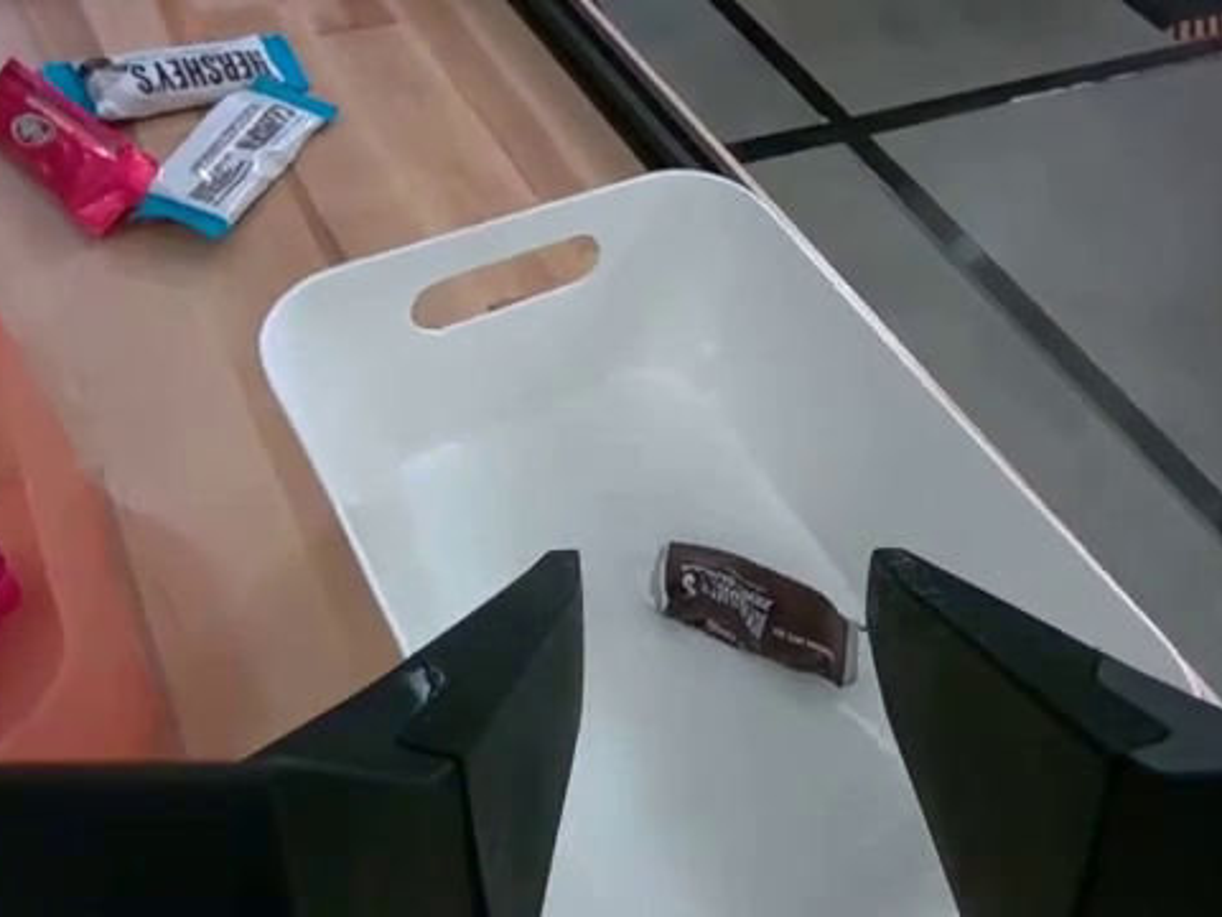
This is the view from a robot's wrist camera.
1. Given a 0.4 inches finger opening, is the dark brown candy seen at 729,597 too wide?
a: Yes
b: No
a: Yes
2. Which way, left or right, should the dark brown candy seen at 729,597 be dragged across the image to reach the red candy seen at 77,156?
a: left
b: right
a: left
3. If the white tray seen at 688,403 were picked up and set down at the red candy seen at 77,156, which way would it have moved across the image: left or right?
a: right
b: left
b: left
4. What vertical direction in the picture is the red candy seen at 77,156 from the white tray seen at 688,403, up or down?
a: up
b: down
a: up
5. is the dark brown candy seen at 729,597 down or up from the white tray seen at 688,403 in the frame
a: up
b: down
b: down
